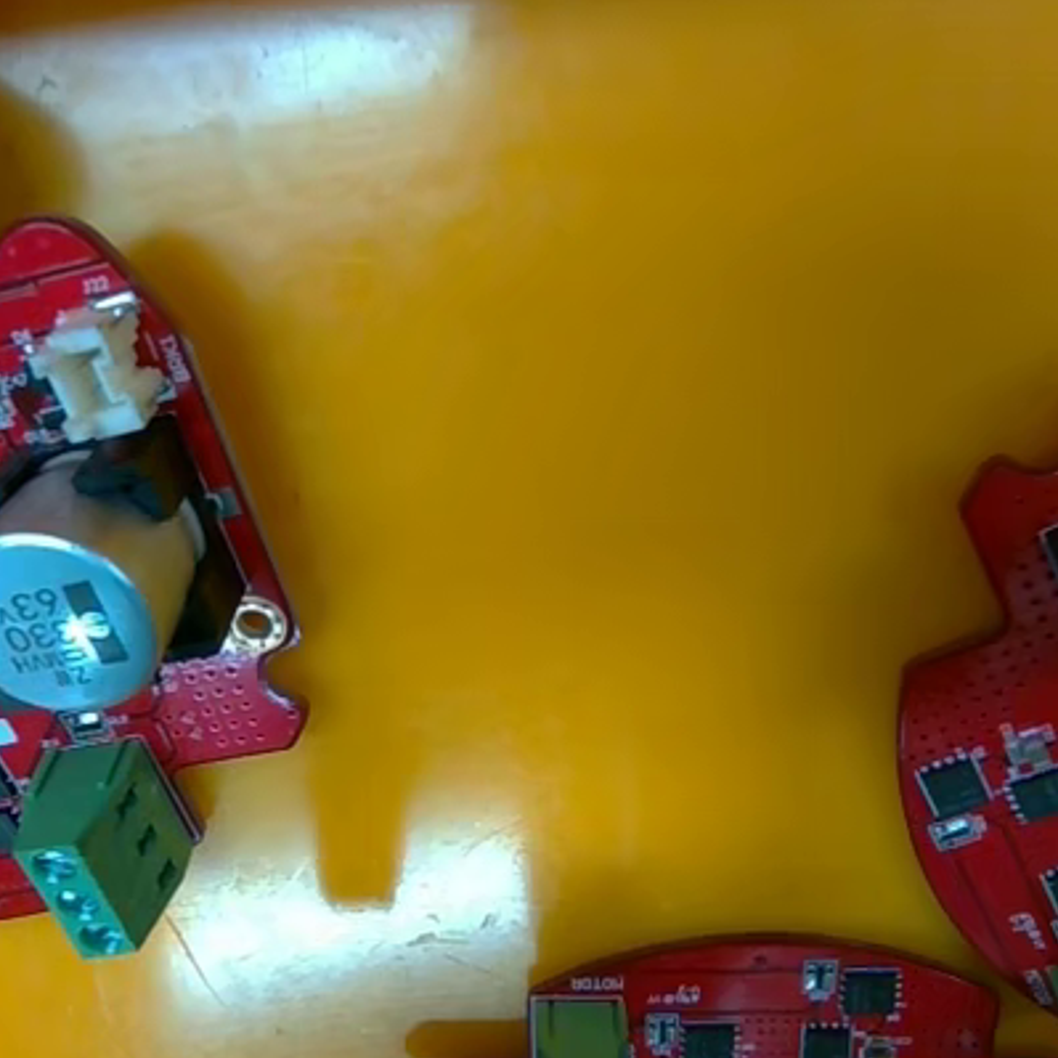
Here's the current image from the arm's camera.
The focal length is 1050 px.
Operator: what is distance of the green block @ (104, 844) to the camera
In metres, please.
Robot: 0.096 metres
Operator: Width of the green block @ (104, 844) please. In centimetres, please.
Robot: 1.6 centimetres
